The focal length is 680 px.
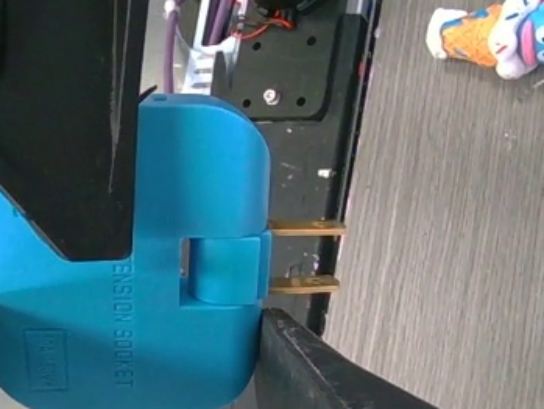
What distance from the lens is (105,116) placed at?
10.7cm

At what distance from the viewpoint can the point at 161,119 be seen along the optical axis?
4.62 inches

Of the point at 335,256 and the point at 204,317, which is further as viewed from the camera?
the point at 335,256

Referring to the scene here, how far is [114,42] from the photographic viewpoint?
106 millimetres

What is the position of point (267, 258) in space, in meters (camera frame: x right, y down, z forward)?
(-0.002, 0.011, 0.133)

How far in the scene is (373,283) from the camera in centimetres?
40.4

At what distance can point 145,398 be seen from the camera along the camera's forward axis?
0.135 m

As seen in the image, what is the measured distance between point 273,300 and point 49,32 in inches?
13.44

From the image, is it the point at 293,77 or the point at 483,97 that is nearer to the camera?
the point at 483,97

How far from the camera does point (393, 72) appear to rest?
0.427 metres

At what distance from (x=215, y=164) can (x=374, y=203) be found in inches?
11.80

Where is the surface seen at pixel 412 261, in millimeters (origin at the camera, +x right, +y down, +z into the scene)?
(75, 32, 396)

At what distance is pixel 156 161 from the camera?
120 mm

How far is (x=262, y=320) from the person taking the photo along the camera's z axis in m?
0.132

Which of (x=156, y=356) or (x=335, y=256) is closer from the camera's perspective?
(x=156, y=356)

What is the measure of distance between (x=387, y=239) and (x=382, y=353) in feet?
0.212

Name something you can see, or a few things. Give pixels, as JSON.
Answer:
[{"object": "prongs", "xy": [306, 228]}]
